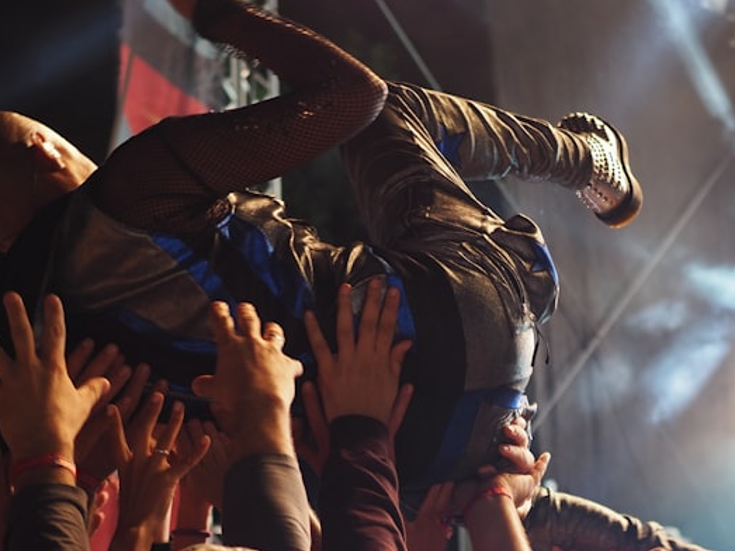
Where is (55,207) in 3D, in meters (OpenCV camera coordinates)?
(-0.45, -0.10, 2.00)

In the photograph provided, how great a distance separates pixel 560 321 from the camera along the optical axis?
916 centimetres

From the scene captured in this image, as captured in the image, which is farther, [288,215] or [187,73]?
[187,73]

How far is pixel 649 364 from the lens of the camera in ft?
33.8

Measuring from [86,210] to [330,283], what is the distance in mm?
375

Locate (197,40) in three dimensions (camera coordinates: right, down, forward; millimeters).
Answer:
(-811, -1120, 6582)

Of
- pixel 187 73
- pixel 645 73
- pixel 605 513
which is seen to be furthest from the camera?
pixel 645 73

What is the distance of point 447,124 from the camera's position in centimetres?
229

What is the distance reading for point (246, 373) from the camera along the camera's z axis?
1657mm

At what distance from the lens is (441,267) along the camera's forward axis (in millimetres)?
2020

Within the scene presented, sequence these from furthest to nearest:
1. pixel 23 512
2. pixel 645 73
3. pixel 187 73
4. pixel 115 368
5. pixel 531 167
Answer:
pixel 645 73 > pixel 187 73 > pixel 531 167 > pixel 115 368 > pixel 23 512

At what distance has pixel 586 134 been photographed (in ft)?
8.05

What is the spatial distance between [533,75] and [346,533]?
7820 millimetres

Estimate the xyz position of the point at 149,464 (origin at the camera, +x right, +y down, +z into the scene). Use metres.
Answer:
(-0.30, 0.26, 1.89)

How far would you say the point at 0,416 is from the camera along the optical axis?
1.60 m

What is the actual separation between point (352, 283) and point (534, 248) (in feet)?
1.17

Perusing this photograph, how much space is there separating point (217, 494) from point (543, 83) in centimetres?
744

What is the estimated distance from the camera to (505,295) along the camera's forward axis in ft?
6.79

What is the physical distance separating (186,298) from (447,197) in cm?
45

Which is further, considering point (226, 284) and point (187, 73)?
point (187, 73)

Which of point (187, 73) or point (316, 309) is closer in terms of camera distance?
point (316, 309)

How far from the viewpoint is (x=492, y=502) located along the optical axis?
2083 mm

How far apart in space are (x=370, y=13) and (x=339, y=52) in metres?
7.99
